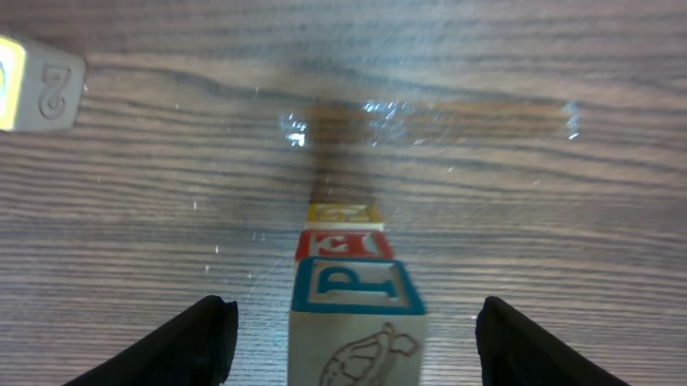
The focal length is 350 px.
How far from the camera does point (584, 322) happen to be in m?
0.18

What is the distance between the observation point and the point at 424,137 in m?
0.15

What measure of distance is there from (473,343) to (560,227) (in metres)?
0.07

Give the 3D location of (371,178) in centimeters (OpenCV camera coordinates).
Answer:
(1.2, -0.7, 15.7)

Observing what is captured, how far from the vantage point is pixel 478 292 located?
17.2 cm

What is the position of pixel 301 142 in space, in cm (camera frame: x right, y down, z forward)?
(-1.9, -2.3, 15.3)

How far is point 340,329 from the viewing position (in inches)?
2.85

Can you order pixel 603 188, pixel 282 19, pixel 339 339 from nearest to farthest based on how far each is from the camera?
pixel 339 339 → pixel 282 19 → pixel 603 188

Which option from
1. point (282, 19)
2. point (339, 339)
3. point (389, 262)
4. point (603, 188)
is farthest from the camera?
point (603, 188)

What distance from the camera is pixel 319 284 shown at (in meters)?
0.08

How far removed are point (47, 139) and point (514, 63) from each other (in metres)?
0.20

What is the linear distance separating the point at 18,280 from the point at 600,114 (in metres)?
0.28

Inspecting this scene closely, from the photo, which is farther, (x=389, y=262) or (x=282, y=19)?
(x=282, y=19)

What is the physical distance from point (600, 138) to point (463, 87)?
2.72 inches

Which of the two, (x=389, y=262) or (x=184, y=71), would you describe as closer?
(x=389, y=262)

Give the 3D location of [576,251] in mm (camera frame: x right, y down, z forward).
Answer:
(113, 28, 169)

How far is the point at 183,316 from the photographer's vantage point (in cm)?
7.7

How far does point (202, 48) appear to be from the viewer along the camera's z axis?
143mm

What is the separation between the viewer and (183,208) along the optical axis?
157mm

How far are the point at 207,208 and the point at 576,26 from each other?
179mm

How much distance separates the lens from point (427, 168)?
0.16 metres

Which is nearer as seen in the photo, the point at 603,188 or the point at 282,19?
the point at 282,19

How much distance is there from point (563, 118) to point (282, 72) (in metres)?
0.12
